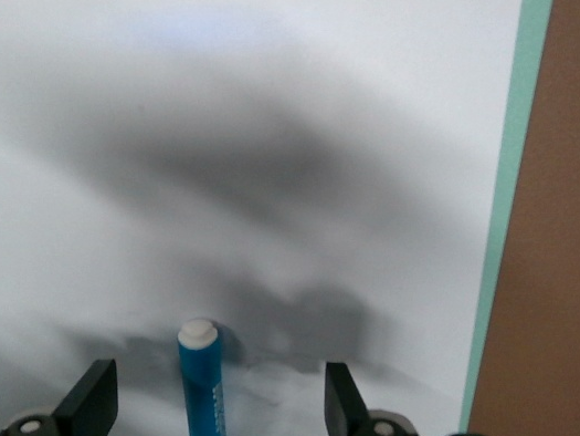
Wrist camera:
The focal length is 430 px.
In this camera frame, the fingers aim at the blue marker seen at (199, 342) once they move up.
